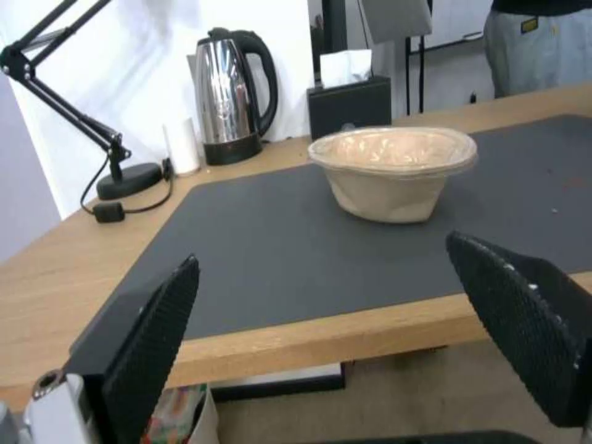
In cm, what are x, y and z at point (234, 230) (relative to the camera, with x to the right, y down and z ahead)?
(-8.3, 0.2, 39.4)

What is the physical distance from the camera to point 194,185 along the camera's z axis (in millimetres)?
601

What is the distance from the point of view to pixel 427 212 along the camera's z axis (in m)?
0.32

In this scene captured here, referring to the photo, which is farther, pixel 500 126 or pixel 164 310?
pixel 500 126

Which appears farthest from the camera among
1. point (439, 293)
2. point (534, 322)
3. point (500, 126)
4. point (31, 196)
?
point (31, 196)

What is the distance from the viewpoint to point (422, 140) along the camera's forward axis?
375mm

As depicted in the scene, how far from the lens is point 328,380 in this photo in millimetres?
1112

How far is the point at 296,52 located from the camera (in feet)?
2.44

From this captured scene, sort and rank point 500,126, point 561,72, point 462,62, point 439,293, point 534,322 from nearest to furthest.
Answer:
point 534,322 < point 439,293 < point 500,126 < point 561,72 < point 462,62

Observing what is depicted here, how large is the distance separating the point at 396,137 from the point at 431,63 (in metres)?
2.33

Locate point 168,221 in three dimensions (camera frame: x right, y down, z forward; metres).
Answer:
(-0.198, -0.009, 0.460)

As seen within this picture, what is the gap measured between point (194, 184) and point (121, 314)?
0.55 meters

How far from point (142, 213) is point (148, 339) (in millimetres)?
493

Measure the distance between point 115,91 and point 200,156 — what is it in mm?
261

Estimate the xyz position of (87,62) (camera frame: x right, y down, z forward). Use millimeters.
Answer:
(-533, -315, 757)

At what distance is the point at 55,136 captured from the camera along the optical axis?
0.82 m

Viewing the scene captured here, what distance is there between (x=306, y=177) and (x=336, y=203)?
120mm

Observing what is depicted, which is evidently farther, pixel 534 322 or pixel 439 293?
pixel 439 293

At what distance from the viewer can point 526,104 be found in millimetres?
672

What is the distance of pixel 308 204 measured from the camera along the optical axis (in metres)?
0.42

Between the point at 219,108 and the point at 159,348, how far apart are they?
2.036 ft

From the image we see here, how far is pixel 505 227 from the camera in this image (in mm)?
292

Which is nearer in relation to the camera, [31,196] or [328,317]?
[328,317]
